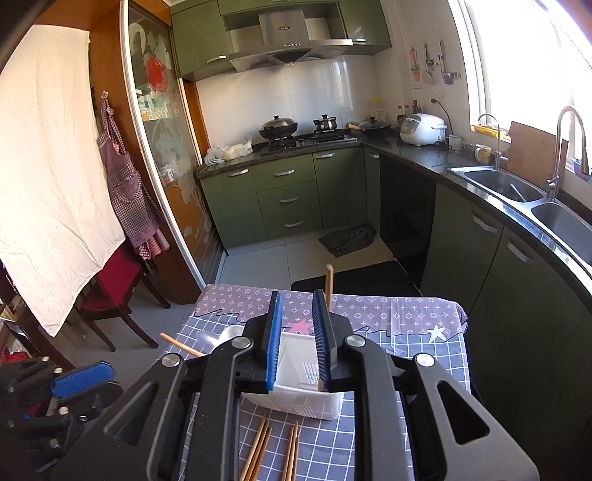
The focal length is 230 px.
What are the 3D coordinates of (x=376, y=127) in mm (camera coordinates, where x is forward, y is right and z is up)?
(1566, 659, 936)

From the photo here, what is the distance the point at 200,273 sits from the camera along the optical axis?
4.653ft

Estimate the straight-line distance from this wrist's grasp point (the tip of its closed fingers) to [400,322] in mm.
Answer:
341

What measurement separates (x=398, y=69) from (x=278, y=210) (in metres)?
1.63

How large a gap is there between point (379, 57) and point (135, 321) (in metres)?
3.16

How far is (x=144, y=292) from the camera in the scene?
1737 mm

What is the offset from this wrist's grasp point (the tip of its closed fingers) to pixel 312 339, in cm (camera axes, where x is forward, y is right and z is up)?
(9.5, 1.9, -6.3)

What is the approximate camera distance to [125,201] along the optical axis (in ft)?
3.22

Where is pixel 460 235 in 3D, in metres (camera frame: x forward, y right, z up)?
(0.722, 0.656, 0.034)

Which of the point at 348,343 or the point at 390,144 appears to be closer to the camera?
the point at 348,343

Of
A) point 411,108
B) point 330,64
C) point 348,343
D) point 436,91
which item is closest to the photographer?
point 348,343

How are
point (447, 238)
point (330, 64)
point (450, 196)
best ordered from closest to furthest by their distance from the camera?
point (450, 196), point (447, 238), point (330, 64)

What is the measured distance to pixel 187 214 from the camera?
1366mm

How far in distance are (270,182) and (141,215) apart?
37.61 inches

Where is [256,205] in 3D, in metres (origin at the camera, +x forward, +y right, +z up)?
(1.762, -0.294, 0.307)

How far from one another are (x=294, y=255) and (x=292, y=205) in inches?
15.94

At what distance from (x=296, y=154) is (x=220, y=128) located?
0.87 m

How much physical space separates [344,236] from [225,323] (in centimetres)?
157.8

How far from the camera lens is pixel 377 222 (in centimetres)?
172.3

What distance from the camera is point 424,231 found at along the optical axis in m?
1.02

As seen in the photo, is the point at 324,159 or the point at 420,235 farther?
the point at 324,159

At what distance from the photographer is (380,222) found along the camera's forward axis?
1.62m

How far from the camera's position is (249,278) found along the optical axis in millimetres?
1706

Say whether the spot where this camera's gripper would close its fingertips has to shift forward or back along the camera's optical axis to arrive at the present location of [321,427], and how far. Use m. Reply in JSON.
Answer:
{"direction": "forward", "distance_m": 0.121}

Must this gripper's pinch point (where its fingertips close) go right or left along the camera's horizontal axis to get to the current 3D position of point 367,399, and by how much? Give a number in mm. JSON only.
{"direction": "right", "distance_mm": 20}

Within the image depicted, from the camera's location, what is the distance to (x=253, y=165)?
158.1cm

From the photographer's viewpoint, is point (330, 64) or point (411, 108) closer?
point (411, 108)
